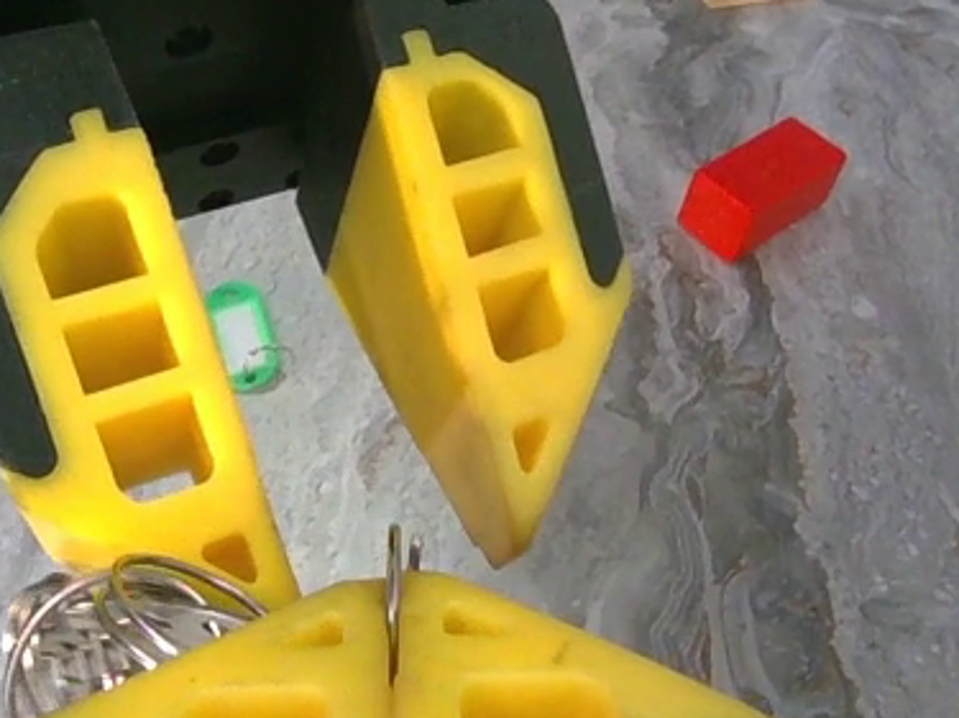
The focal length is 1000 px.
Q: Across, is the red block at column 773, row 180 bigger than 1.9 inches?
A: Nope
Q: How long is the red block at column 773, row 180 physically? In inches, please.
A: About 2.6 inches
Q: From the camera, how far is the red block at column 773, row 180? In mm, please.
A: About 385 millimeters
